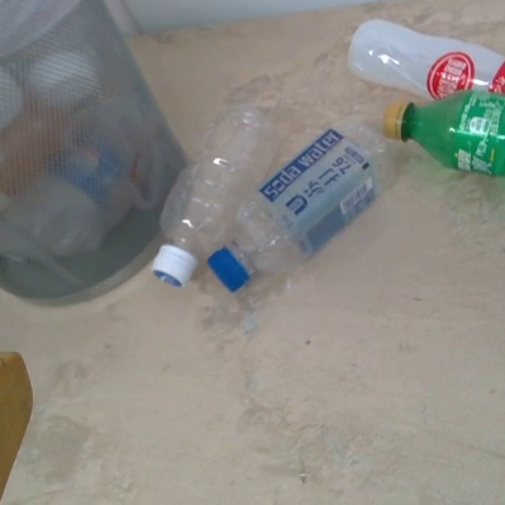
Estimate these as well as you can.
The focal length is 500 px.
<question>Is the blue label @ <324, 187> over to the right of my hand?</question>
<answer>Yes</answer>
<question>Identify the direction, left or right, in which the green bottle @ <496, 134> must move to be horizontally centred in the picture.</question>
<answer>Left</answer>
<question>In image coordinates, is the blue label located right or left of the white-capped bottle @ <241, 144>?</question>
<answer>Right</answer>
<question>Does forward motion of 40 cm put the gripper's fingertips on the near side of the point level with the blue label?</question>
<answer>No</answer>
